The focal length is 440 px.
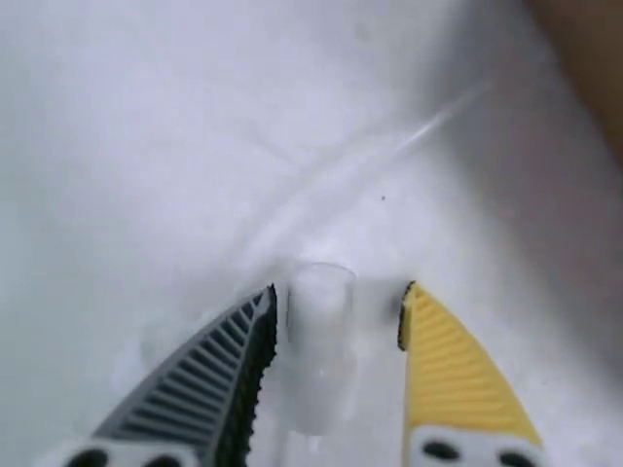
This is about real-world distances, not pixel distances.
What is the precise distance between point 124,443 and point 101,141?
0.080 metres

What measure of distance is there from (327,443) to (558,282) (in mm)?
88

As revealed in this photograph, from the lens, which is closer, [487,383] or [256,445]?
[487,383]

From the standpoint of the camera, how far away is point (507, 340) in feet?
0.427

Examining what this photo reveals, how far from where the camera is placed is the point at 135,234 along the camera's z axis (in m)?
0.128

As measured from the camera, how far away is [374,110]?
0.113 metres

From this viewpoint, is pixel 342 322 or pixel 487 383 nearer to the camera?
pixel 487 383

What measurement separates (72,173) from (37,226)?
0.021 metres

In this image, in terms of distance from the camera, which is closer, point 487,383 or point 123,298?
point 487,383

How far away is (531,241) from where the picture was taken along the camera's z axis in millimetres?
120

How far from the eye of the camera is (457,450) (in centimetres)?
7.6

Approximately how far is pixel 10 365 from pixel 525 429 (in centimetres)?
15.3

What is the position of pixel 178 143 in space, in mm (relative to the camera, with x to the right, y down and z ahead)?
(-36, -25, 120)

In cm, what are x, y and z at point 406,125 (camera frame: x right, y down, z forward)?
(2.4, -2.8, 11.4)

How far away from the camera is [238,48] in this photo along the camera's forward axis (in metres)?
0.111

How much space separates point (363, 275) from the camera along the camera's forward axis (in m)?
0.127

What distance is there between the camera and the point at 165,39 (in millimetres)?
112

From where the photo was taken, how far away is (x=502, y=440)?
78mm

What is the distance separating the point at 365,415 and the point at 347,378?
0.015 meters

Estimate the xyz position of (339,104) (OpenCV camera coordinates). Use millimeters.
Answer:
(7, -34, 113)

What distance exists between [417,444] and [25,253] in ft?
0.402
